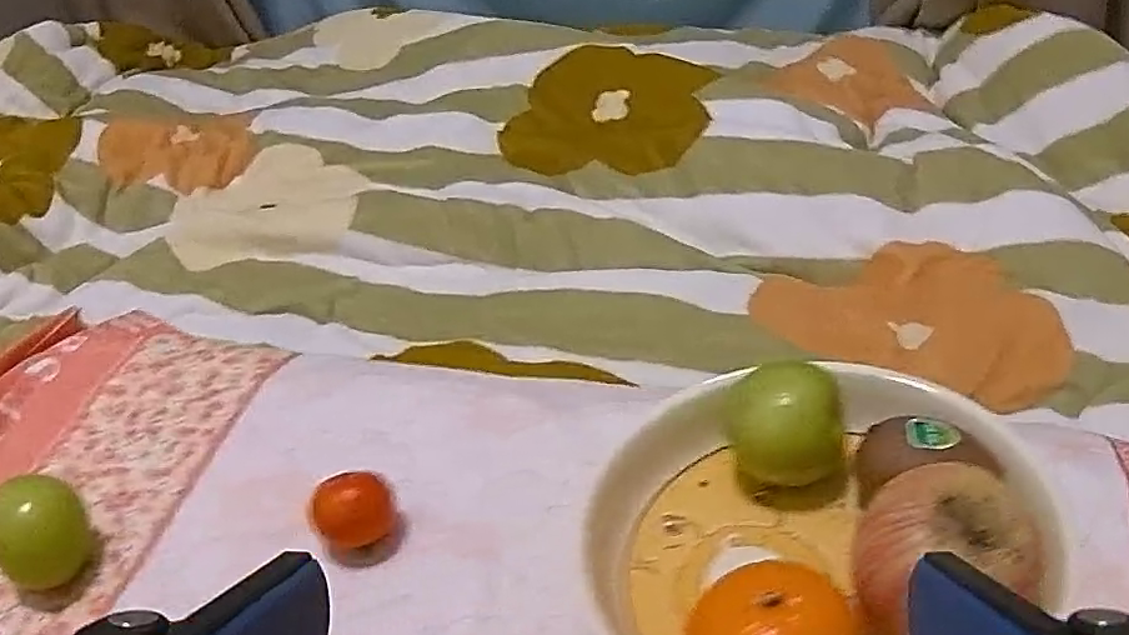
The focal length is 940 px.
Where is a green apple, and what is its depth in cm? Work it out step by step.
Pixel: (786, 424)
Edge pixels: (780, 361), (789, 491)
Apparent span = √((789 - 780)² + (491 - 361)²) = 130 px
Actual span ≈ 5.5 cm
Depth = focal length · actual span / apparent span = 940 · 5.5 / 130 = 39.8 cm
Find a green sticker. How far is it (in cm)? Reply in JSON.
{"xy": [933, 431], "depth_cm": 36.8}
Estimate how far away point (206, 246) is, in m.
0.973
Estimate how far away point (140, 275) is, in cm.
95.8
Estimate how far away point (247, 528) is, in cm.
41.1
